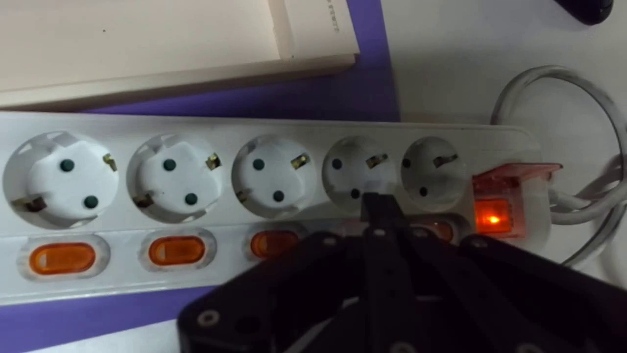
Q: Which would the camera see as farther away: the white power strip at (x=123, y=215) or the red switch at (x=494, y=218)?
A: the red switch
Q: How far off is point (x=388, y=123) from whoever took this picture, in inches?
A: 7.2 in
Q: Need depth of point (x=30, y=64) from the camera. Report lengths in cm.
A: 17.5 cm
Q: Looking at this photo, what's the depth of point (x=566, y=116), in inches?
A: 10.8 in
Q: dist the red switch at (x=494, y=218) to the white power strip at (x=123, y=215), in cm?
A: 18.6 cm
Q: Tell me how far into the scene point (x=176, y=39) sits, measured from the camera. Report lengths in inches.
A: 7.7 in
